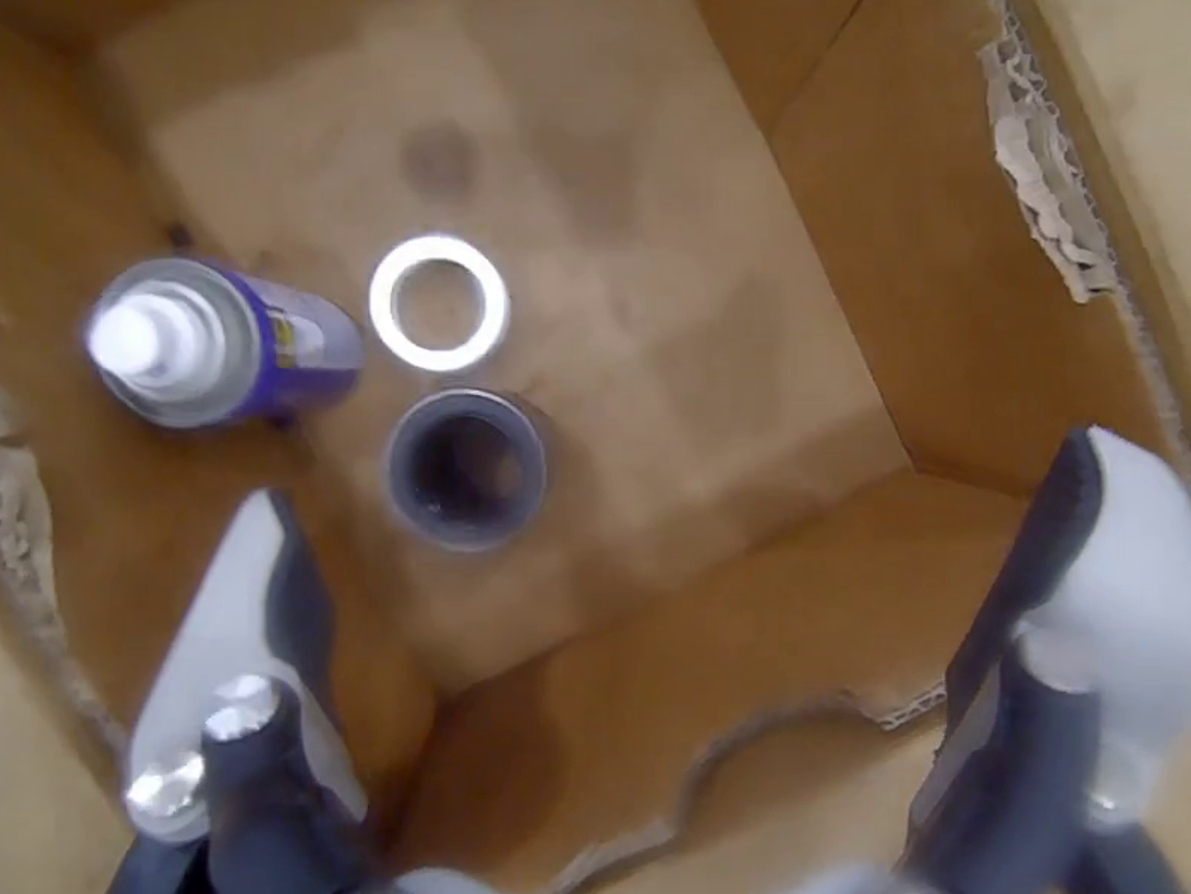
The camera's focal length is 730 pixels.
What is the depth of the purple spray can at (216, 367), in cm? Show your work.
Actual size ≈ 4.4 cm
Edge pixels: (198, 430), (243, 275)
Size in the image = √((243 - 198)² + (430 - 275)²) = 161 px
Depth = focal length × actual size / size in the image = 730 × 4.4 / 161 = 20.0 cm
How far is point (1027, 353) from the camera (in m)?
0.18
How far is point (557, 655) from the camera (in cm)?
29.4
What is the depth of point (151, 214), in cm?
26.6
